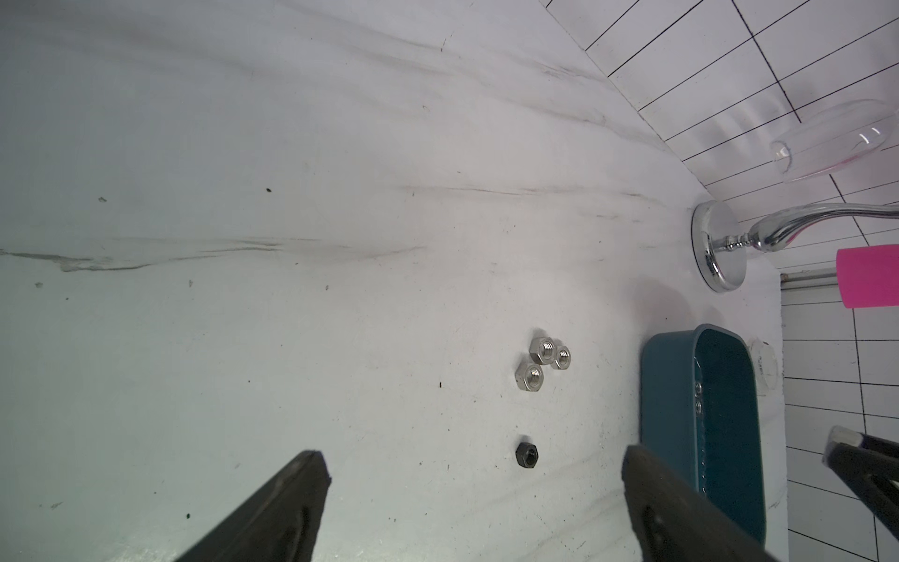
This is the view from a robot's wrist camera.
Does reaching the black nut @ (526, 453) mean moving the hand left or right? Right, I think.
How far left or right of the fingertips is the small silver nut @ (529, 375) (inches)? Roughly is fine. Close to 3 in to the right.
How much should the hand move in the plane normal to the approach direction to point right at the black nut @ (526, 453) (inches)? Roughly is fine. Shift 2 in to the right and 7 in down.
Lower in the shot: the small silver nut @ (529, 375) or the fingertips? The fingertips are lower in the shot.
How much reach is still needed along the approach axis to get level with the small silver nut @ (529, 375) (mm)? 167 mm or so.
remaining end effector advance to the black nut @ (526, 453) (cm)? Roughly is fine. Still 12 cm.
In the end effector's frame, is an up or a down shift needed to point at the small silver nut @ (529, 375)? Move down.
